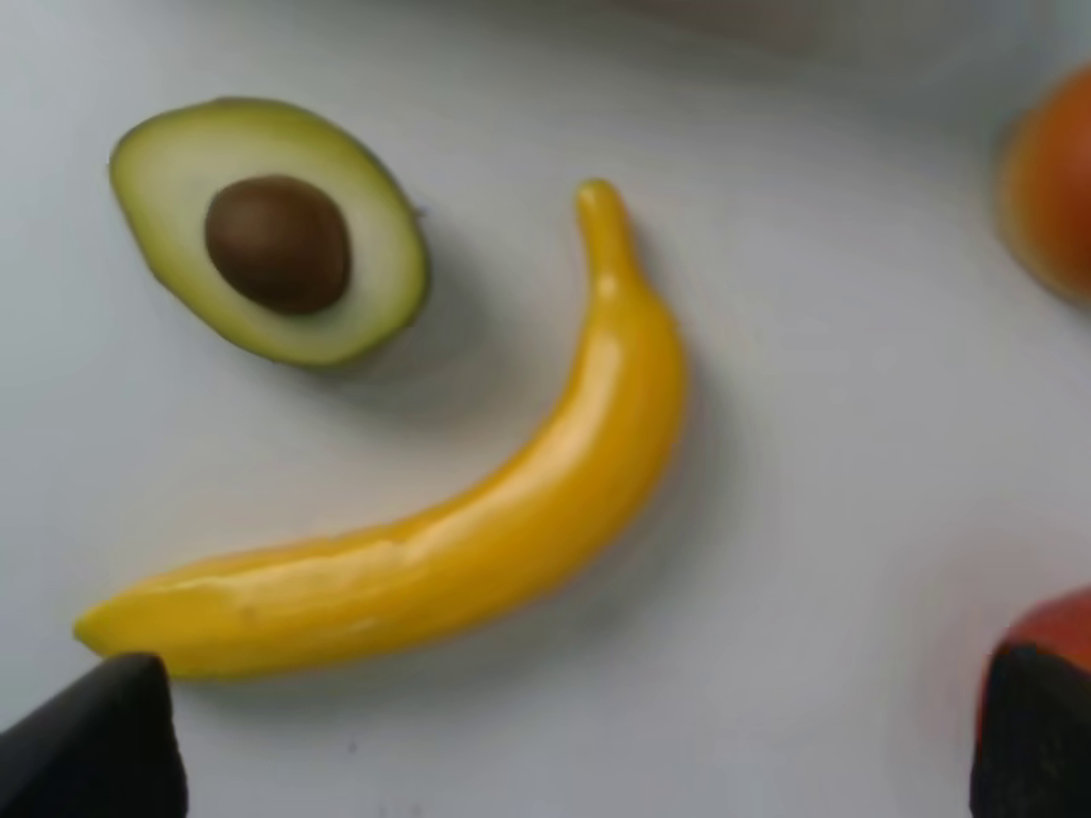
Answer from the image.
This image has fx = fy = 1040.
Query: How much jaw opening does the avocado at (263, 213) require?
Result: 61 mm
